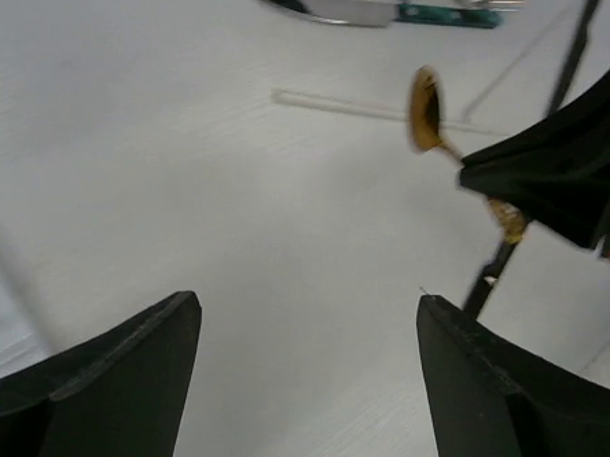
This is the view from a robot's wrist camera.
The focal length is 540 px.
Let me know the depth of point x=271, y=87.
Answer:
36.4 centimetres
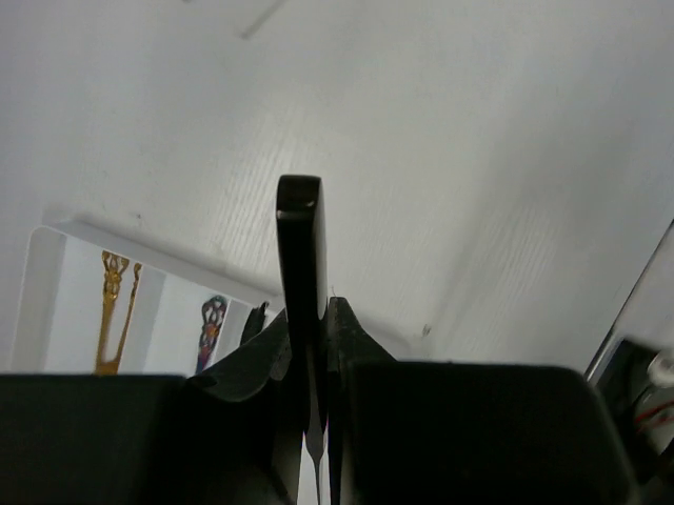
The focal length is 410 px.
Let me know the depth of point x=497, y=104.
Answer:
31.1 centimetres
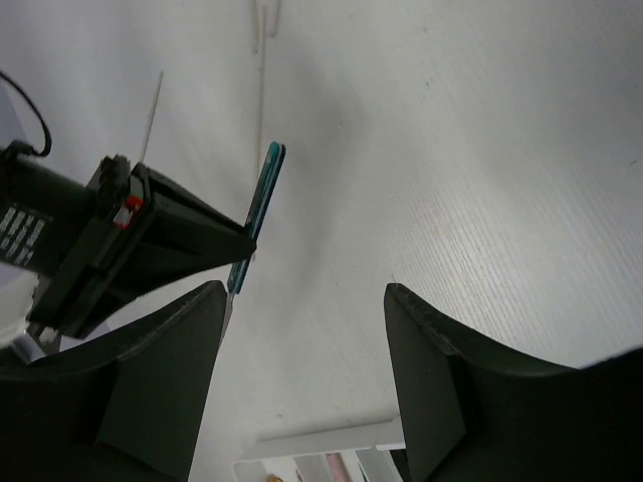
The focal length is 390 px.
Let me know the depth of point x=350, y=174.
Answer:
31.9 centimetres
